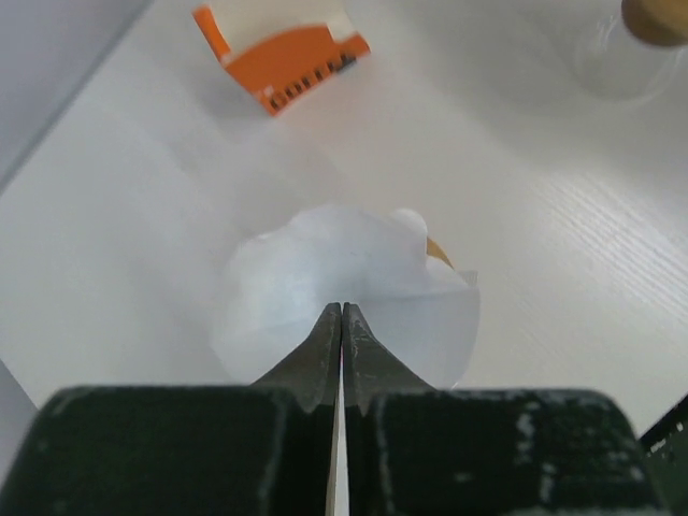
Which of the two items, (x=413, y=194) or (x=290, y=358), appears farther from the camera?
(x=413, y=194)

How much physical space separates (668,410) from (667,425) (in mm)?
13

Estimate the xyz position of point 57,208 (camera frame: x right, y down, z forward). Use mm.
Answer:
(-358, -66, 514)

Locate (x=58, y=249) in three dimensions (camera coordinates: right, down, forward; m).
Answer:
(-0.354, -0.014, 0.509)

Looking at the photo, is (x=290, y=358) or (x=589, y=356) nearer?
(x=290, y=358)

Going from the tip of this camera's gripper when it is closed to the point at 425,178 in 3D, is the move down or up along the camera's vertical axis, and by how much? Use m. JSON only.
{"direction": "up", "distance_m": 0.100}

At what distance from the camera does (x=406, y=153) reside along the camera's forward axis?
1.398 ft

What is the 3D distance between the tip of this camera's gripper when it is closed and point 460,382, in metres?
0.29

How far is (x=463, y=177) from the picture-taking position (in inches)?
16.25

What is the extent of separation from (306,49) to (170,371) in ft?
1.20

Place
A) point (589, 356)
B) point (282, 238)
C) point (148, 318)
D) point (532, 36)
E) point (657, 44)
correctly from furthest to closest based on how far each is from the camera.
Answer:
point (148, 318) → point (532, 36) → point (589, 356) → point (657, 44) → point (282, 238)

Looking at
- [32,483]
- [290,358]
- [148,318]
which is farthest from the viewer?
[148,318]

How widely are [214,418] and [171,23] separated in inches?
23.08

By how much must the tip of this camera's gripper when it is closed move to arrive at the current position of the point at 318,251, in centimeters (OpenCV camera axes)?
(-1.2, -2.3, 4.6)

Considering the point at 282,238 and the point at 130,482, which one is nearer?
the point at 130,482

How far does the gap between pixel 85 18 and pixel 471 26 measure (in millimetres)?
430

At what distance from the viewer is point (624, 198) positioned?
38.2cm

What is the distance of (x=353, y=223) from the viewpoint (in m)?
0.18

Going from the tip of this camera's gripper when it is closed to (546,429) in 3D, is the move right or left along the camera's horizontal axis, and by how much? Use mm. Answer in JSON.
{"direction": "right", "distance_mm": 17}

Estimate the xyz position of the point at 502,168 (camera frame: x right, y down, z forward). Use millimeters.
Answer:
(150, -90, 405)

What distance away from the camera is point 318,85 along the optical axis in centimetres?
44.9

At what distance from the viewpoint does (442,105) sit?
0.42 m

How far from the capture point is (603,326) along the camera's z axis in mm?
378

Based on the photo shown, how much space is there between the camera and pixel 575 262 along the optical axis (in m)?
0.39

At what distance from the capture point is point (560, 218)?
1.286 feet

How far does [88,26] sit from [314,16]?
1.005 feet

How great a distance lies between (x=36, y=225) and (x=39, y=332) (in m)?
0.13
